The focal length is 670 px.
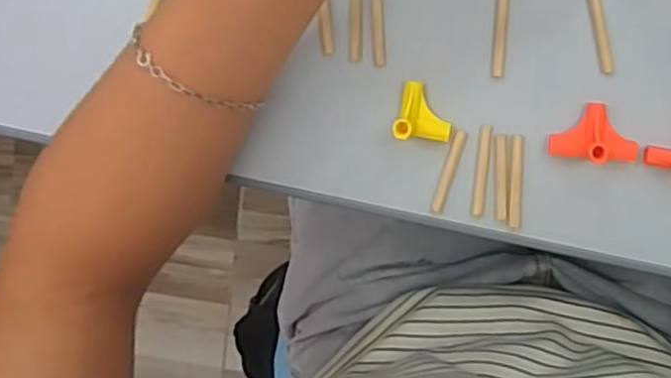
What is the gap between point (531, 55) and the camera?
12.09 inches

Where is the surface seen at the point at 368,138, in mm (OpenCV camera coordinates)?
(17, -25, 334)

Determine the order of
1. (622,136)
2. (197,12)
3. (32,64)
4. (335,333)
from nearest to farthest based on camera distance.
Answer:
(197,12) → (622,136) → (32,64) → (335,333)

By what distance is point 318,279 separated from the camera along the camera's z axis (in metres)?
0.552

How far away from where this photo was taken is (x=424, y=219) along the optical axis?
13.24 inches

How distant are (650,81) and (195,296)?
967 millimetres

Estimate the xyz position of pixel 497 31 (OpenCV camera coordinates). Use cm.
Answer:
(7.6, -7.5, 30.8)

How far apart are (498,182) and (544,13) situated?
0.274 feet

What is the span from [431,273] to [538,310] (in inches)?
3.68

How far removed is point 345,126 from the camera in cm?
33.5

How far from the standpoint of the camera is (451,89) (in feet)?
1.045

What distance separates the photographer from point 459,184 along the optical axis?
326mm

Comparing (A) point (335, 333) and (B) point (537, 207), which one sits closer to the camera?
(B) point (537, 207)

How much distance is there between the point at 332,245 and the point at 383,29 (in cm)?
25.0

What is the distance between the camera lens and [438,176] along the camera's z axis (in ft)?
1.075

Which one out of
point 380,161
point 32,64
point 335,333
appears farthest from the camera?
point 335,333

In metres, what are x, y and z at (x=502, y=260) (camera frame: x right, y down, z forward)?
(0.130, 0.056, 0.511)

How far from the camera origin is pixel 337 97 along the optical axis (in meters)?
0.332

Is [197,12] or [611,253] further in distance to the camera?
[611,253]

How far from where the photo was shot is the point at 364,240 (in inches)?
20.49

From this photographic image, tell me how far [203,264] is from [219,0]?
0.920m

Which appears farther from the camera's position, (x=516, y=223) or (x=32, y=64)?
(x=32, y=64)

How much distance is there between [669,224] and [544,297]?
0.172m
